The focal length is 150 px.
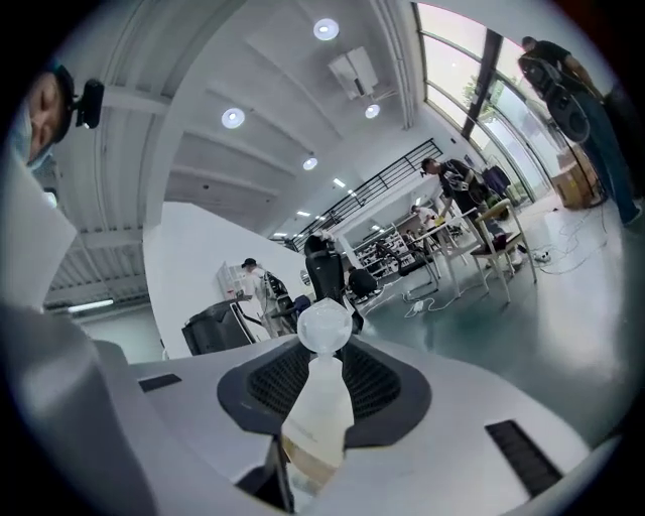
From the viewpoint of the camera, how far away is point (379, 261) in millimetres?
5937

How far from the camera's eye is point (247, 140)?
3.95 metres

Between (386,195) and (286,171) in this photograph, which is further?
(286,171)

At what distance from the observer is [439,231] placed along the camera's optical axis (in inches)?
52.66

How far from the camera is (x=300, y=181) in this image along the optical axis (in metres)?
6.39

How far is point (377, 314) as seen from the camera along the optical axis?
224.7 centimetres

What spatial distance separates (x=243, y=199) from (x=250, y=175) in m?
1.11

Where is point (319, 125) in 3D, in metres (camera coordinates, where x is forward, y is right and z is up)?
(4.481, -0.199, 4.908)

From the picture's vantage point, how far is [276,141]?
453.7 centimetres

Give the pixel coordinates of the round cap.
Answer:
(326, 326)

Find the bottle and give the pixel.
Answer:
(316, 415)

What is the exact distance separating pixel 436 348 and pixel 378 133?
697.7 cm

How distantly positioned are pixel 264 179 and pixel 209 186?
7.284 feet

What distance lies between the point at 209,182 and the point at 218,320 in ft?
17.81

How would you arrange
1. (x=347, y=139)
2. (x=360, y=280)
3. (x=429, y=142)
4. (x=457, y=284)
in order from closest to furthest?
(x=457, y=284)
(x=360, y=280)
(x=429, y=142)
(x=347, y=139)

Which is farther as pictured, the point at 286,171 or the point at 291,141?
the point at 286,171

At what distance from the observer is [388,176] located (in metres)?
5.12

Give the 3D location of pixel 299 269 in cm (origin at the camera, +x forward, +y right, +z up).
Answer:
(469.6, -80.1, -31.0)

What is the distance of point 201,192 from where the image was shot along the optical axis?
14.154ft
